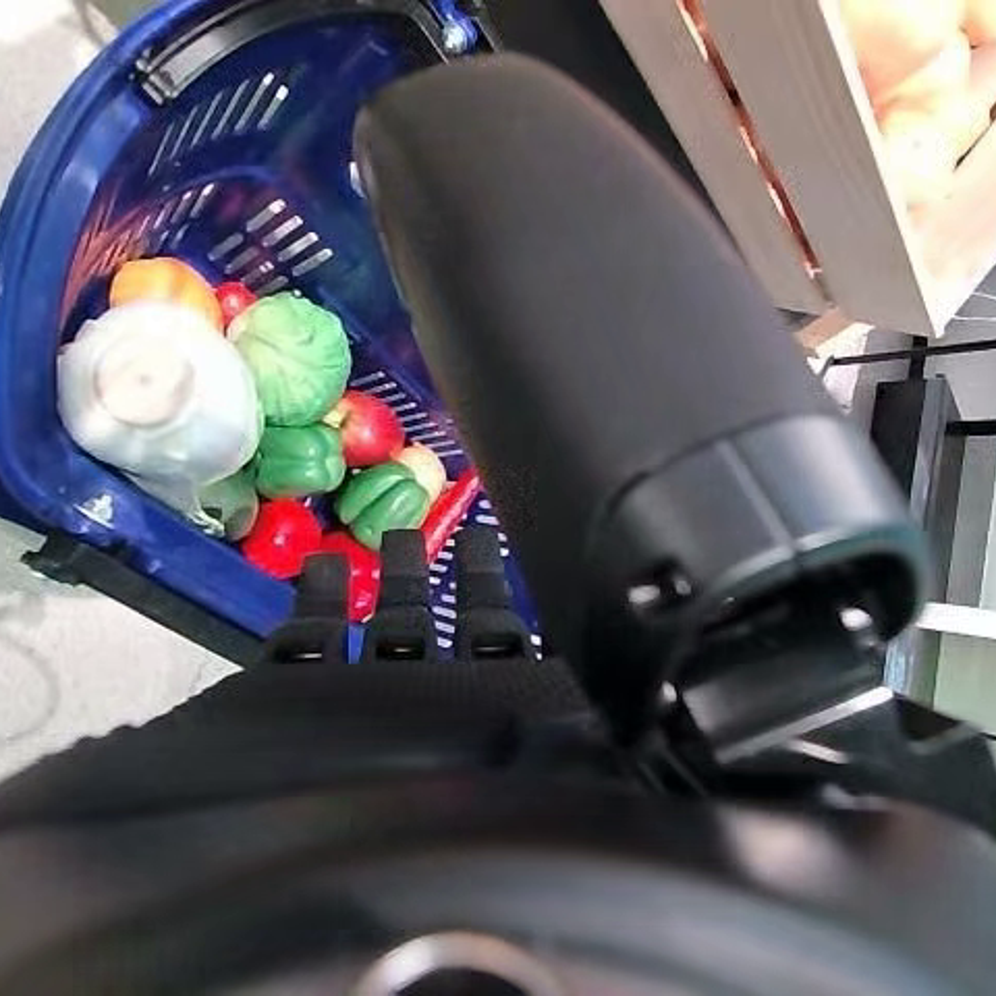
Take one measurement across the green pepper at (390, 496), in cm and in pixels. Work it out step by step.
Real size ≈ 6.9 cm
Edge pixels: (350, 526), (416, 479)
Size in pixels = √((416 - 350)² + (526 - 479)²) = 81 px
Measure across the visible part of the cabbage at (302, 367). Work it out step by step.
Real size ≈ 9.1 cm
Edge pixels: (270, 298), (323, 413)
Size in pixels = √((323 - 270)² + (413 - 298)²) = 127 px
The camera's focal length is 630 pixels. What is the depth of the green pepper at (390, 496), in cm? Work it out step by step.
Depth = focal length × real size / size in pixels = 630 × 6.9 / 81 = 53.7 cm
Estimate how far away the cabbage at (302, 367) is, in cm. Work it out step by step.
Depth = focal length × real size / size in pixels = 630 × 9.1 / 127 = 45.1 cm
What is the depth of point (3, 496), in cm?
20.9
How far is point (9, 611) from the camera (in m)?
0.480
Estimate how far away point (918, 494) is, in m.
1.437
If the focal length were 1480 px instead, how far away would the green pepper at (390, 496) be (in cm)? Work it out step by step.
Depth = focal length × real size / size in pixels = 1480 × 6.9 / 81 = 126.1 cm
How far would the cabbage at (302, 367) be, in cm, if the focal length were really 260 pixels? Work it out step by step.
Depth = focal length × real size / size in pixels = 260 × 9.1 / 127 = 18.6 cm
